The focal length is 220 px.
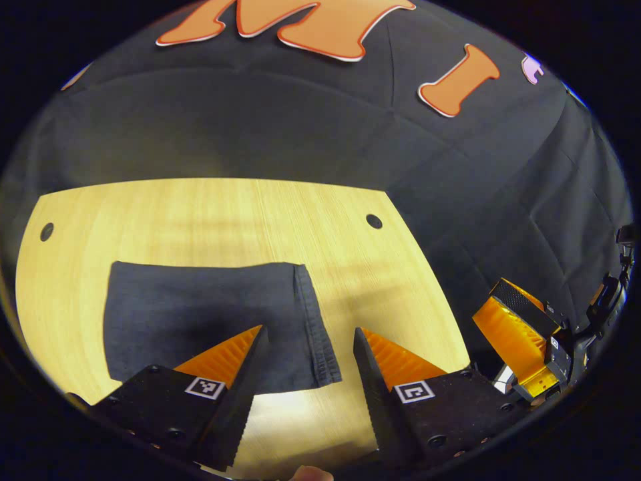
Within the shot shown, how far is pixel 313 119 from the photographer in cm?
38.6

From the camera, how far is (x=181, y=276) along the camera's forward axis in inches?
11.30

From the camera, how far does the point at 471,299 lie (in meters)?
0.690

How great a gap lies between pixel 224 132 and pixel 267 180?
193 mm

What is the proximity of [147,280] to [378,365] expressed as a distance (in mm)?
348

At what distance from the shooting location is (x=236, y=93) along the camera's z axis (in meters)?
0.277

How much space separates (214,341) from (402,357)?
0.262 m

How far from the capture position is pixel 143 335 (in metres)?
0.200

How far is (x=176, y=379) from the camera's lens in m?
0.058

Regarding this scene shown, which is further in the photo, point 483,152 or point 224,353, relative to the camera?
point 483,152

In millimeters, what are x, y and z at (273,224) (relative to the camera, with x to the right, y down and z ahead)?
(-101, -40, 450)

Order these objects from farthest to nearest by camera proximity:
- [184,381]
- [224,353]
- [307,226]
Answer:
[307,226] → [224,353] → [184,381]

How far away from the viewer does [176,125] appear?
0.292 metres

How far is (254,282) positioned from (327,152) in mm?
380

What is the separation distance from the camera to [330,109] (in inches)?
14.46

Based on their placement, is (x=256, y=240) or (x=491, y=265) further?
(x=491, y=265)

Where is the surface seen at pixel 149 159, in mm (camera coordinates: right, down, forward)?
(-379, -208, 330)

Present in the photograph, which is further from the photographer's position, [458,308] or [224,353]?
[458,308]

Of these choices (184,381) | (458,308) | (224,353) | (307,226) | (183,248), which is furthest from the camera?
(458,308)

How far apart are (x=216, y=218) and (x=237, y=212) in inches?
1.95

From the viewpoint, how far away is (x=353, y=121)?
0.406m

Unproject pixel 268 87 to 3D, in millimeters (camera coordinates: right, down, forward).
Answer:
(-91, -319, 286)

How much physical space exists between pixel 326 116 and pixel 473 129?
464 millimetres
